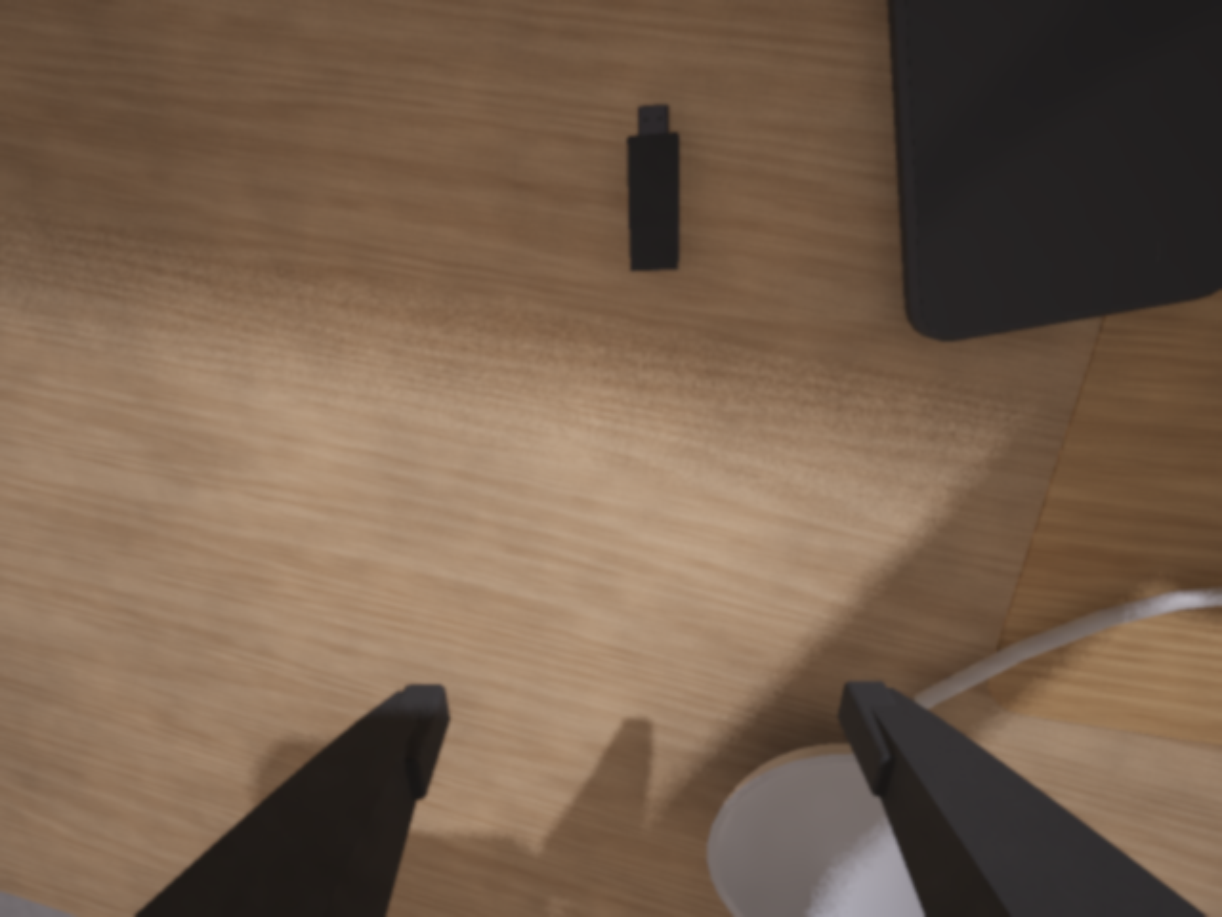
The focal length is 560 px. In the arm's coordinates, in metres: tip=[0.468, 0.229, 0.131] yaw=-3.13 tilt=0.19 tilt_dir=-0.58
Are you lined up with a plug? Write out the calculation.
Plug: at (653, 191)
Going straight down, the gripper lands at: (668, 535)
Offset right in the image: about -0.005 m
Offset up in the image: about 0.103 m
Image right, in the arm's axes = (cos(yaw), sin(yaw)) = (cos(-3.13), sin(-3.13)) = (-1.000, -0.012)
Image up, in the arm's axes = (-sin(yaw), cos(yaw)) = (0.012, -1.000)
Move = offset right * image right + offset up * image up = -0.005 * (-1.000, -0.012) + 0.103 * (0.012, -1.000) = (0.006, -0.103) m
Goal = tip + move = (0.468, 0.229) + (0.006, -0.103) = (0.474, 0.126) m
Length of the move = sqrt(0.006^2 + (-0.103)^2) = 0.103 m
Lined up (within 0.02 m)? 0.103 >= 0.02, so no
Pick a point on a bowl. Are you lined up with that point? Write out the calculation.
Bowl: at (808, 843)
Going straight down, the gripper lands at: (668, 535)
Offset right in the image: about 0.056 m
Offset up in the image: about -0.122 m
Image right, in the arm's axes = (cos(yaw), sin(yaw)) = (cos(-3.13), sin(-3.13)) = (-1.000, -0.012)
Image up, in the arm's axes = (-sin(yaw), cos(yaw)) = (0.012, -1.000)
Move = offset right * image right + offset up * image up = 0.056 * (-1.000, -0.012) + (-0.122) * (0.012, -1.000) = (-0.057, 0.121) m
Goal = tip + move = (0.468, 0.229) + (-0.057, 0.121) = (0.411, 0.350) m
Length of the move = sqrt((-0.057)^2 + 0.121^2) = 0.134 m
Lined up (within 0.02 m)? 0.134 >= 0.02, so no
